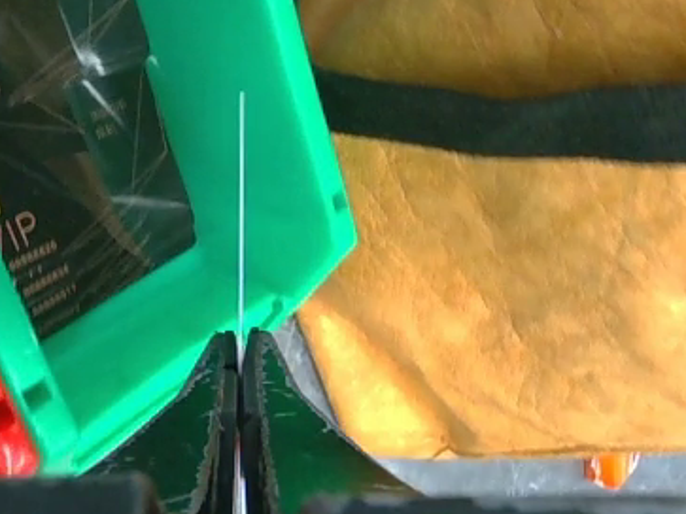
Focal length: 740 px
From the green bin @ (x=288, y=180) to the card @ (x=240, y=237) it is 0.04m.
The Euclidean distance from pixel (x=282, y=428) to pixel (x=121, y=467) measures 0.02m.
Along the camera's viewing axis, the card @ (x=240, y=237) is 0.26m out.
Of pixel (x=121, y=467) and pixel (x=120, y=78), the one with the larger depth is pixel (x=120, y=78).
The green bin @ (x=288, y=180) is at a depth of 0.24m.
